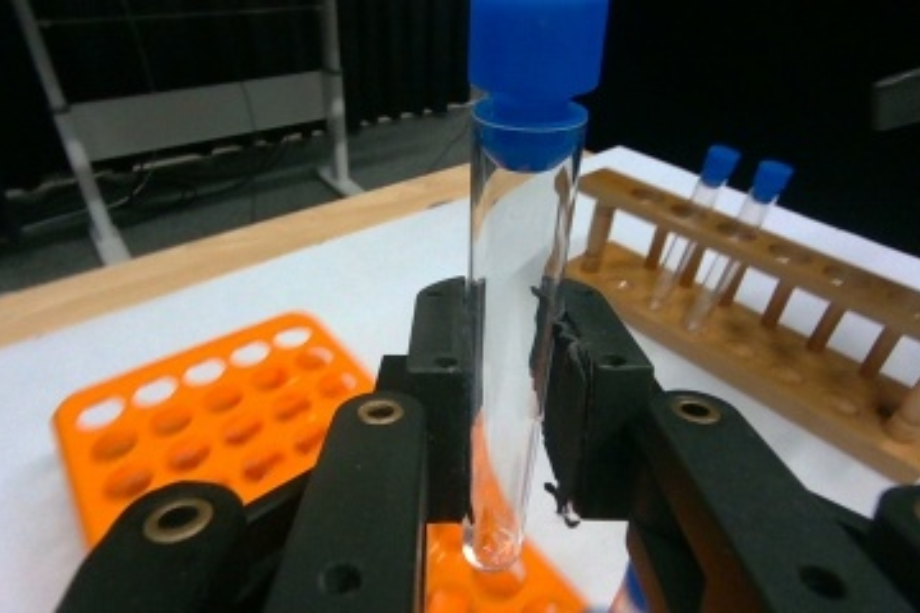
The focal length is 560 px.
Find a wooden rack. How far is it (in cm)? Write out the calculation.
Location: (880, 417)
Edges: (741, 388), (799, 246)
Span in the image = √((799 - 741)² + (388 - 246)²) = 153 px
True span ≈ 8.9 cm
Depth = focal length · true span / span in the image = 560 · 8.9 / 153 = 32.6 cm
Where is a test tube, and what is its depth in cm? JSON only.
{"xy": [773, 172], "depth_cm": 29.6}
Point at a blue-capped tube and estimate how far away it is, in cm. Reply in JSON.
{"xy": [537, 37], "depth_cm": 5.2}
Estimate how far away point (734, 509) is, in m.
0.054
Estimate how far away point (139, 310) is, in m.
0.372
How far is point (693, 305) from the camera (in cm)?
36.7
